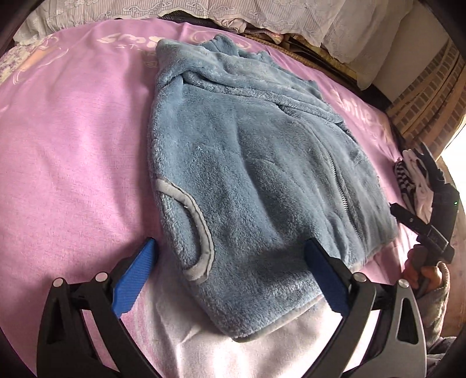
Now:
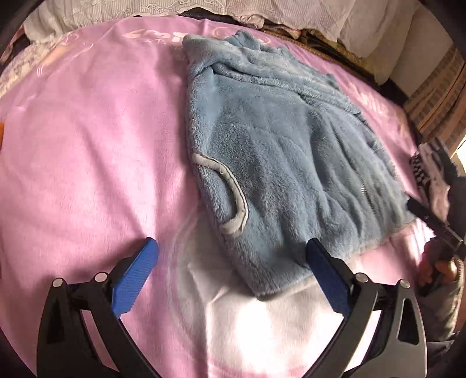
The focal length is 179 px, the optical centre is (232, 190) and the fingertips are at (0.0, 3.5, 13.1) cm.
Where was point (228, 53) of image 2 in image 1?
[200, 60]
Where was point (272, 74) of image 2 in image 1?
[247, 83]
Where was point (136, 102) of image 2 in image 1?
[99, 118]
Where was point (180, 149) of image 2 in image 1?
[142, 175]
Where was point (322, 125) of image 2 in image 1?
[302, 138]
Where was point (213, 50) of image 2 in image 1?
[184, 57]
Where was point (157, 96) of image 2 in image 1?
[121, 111]
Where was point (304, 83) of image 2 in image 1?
[282, 92]
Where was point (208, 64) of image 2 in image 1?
[177, 73]
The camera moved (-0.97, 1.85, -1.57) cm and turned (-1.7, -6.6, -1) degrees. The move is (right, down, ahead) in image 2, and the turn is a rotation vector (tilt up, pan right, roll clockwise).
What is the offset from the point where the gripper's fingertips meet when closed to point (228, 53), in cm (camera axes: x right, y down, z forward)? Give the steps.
Match in image 1: (200, 60)
Lens distortion: too large to triangulate
Depth by eye ~ 17.9 cm
Right of the camera ~ -0.5 cm
Down from the camera ~ -17.5 cm
From the fingertips = (right, down, depth) - fingertips = (-0.5, -17.5, 17.9) - (0.0, 3.5, 13.1) = (-0.5, -21.0, 4.8) cm
Is that point where the fingertips would close? no
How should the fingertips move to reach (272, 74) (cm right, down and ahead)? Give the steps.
Match in image 1: (247, 83)
Lens distortion: too large to triangulate
Depth by eye ~ 20.4 cm
Right of the camera ~ 5.5 cm
Down from the camera ~ -16.0 cm
From the fingertips = (right, down, depth) - fingertips = (5.5, -16.0, 20.4) - (0.0, 3.5, 13.1) = (5.5, -19.5, 7.3) cm
Is that point where the fingertips would close? no
